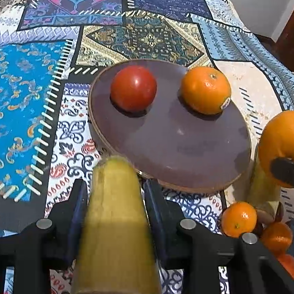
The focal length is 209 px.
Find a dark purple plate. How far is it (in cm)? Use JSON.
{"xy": [184, 147], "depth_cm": 20.8}
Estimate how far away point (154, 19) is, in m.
0.348
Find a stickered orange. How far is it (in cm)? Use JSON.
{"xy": [206, 89], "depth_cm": 21.7}
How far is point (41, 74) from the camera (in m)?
0.251
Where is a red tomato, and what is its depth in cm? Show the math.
Pixel: (133, 88)
Endpoints: (125, 111), (141, 65)
Size in pixels = sqrt((141 - 125)^2 + (111 - 65)^2) = 49 px
Physical size: about 5.1 cm
Depth = focal length * physical size / size in pixels = 209 * 5.1 / 49 = 21.8 cm
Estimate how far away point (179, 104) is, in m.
0.245
